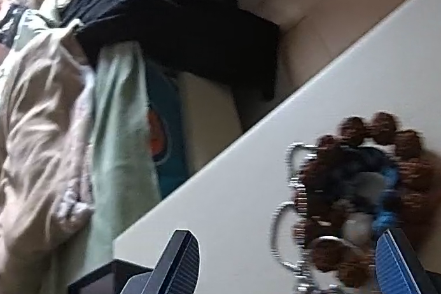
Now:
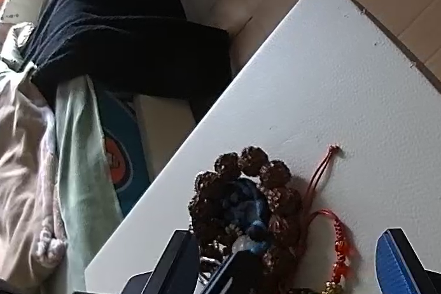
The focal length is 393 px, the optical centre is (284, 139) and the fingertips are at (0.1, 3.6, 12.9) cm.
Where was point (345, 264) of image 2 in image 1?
out of view
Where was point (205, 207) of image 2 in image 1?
[320, 173]
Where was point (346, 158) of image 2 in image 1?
out of view
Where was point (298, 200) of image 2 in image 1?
[430, 177]
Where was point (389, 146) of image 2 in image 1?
out of view
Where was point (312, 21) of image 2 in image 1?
out of view
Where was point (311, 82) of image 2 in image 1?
out of view
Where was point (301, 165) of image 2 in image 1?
[434, 142]
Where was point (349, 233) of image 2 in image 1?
out of view
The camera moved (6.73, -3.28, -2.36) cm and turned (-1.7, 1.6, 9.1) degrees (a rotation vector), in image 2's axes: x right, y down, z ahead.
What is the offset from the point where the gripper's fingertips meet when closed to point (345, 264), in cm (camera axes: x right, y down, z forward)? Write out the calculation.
In image 1: out of view, so can't triangulate
Estimated depth ≈ 19.8 cm
Right of the camera ≈ 3.2 cm
Down from the camera ≈ 6.5 cm
From the fingertips = (right, down, depth) - fingertips = (3.2, 6.5, 19.8) - (0.1, 3.6, 12.9) = (3.1, 2.9, 6.9) cm
Is that point where the fingertips would close? no
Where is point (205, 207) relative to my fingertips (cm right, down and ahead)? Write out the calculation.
In image 1: (320, 173)
Lens distortion: small
With the camera's turn undone = (320, 173) rotated by (1.7, -1.6, -9.1) degrees = (313, 156)
Disparity in x = 313 - 205 = 108 px
Pixels from centre = 313 - 284 = 29 px
Depth = (focal length × move right - pixels from centre × move ahead) / disparity = (393 × 6.73 - 29 × (-2.36)) / 108 = (2644.89 - (-68.44)) / 108 = 2713.33 / 108 = 25.1 cm
Right of the camera ≈ -5.2 cm
Down from the camera ≈ 4.4 cm
From the fingertips = (right, down, depth) - fingertips = (-5.2, 4.4, 25.1) - (0.1, 3.6, 12.9) = (-5.3, 0.8, 12.2) cm
Is that point where the fingertips would close? no
